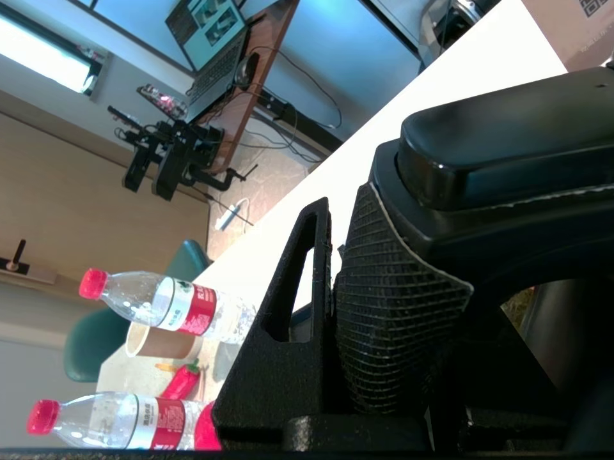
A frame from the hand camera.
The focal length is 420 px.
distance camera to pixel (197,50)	4.6 feet
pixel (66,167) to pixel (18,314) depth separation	1.7 feet
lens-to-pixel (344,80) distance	5.9 feet
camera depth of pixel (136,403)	1.6 feet
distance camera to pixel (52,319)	6.8 feet
